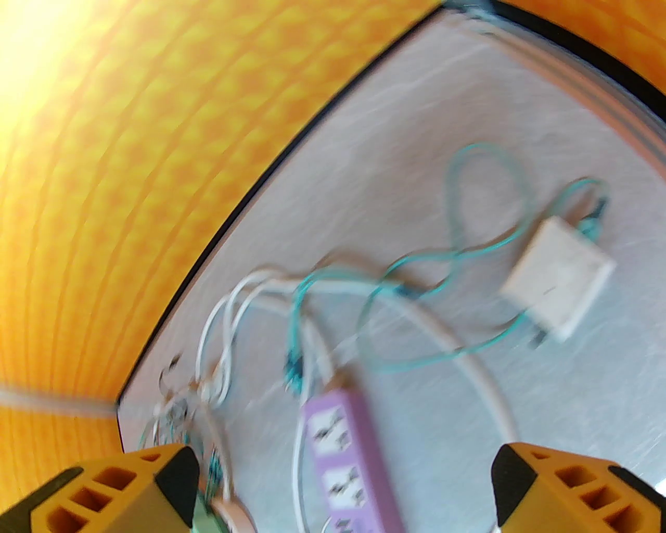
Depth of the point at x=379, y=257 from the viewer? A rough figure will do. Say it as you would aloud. three hundred four millimetres
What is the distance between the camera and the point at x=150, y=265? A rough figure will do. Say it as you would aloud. five hundred thirteen millimetres
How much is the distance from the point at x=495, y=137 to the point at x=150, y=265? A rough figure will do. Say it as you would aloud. five hundred nineteen millimetres
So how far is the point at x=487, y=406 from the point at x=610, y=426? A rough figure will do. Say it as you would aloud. ninety-six millimetres
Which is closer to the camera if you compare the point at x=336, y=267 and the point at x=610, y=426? the point at x=610, y=426
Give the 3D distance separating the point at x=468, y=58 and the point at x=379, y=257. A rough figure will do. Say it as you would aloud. two hundred twenty-seven millimetres
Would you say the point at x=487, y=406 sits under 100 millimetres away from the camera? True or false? false
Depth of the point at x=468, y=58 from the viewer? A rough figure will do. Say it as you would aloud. two hundred seventy-one millimetres
